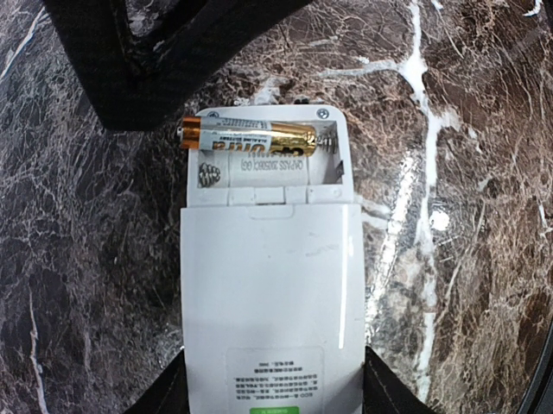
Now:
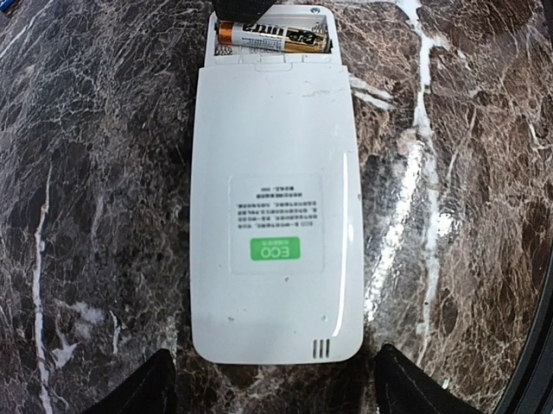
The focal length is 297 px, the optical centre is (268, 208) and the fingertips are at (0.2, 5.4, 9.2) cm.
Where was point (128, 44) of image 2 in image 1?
[84, 148]
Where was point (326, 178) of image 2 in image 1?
[328, 351]
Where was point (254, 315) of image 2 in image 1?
out of view
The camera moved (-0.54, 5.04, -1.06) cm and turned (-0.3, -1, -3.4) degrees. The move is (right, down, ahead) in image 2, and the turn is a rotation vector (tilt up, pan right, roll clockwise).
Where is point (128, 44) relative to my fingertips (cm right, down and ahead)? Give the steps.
In image 1: (84, 148)
Lens distortion: too large to triangulate
Estimated depth ≈ 11.9 cm
Right of the camera ≈ -6.9 cm
Down from the camera ≈ -8.0 cm
From the fingertips = (right, down, depth) - fingertips = (-6.9, -8.0, 11.9) - (0.2, 5.4, 9.2) = (-7.1, -13.4, 2.7) cm
If I closed now, would that point be between the fingertips? no
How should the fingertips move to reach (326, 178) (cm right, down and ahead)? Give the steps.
In image 1: (328, 351)
Lens distortion: large, but it mostly cancels out here
With the camera's turn undone = (328, 351) rotated by (0.3, 1, 3.4) degrees = (325, 353)
Disparity in y = 353 - 178 = 175 px
Pixels from centre = 353 - 208 = 145 px
Depth = (focal length · move down - pixels from centre · move ahead) / disparity = (297 · 5.04 - 145 · (-1.06)) / 175 = (1496.88 - (-153.7)) / 175 = 1650.58 / 175 = 9.4 cm
Right of the camera = (x - centre x) · depth / focal length = (326 - 268) · 9.4 / 297 = 1.8 cm
Down from the camera = (y - centre y) · depth / focal length = (178 - 208) · 9.4 / 297 = -0.9 cm
From the fingertips = (right, down, depth) - fingertips = (1.8, -0.9, 9.4) - (0.2, 5.4, 9.2) = (1.6, -6.3, 0.2) cm
If I closed now, would that point be between the fingertips? no
